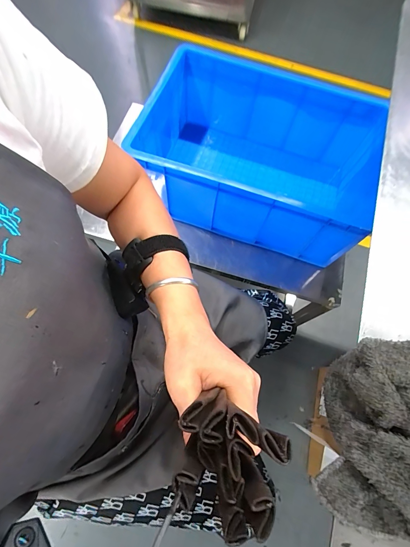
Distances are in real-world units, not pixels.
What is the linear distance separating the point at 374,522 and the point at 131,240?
12.38 inches

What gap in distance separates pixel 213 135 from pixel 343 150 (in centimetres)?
39.3

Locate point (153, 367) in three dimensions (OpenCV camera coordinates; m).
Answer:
(-0.072, 0.132, 0.392)

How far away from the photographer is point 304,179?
844mm

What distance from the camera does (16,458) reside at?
0.171 meters

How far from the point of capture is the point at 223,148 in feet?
2.838

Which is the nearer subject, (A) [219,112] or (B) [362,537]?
(B) [362,537]

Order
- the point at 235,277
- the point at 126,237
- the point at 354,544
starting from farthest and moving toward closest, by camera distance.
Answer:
the point at 235,277 → the point at 126,237 → the point at 354,544

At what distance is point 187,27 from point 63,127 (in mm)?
2436

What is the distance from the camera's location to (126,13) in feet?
6.631

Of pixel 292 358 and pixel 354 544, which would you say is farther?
pixel 292 358

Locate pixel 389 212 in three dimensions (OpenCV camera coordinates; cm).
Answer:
(20.4, -6.8, 30.9)

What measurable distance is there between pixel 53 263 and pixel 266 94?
31.38 inches

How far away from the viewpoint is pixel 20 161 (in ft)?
0.536

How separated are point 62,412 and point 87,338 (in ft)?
0.182

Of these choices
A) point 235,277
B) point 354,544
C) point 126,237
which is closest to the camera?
point 354,544

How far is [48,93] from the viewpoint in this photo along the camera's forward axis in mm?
199

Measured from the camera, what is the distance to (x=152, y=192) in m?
0.333

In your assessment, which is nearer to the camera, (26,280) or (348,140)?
(26,280)

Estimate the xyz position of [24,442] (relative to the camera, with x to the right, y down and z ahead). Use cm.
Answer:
(-11.3, 10.6, 17.5)

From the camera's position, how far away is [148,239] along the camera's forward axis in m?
0.301

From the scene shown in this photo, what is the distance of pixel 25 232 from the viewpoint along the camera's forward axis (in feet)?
0.522

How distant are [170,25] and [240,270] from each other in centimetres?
238.1
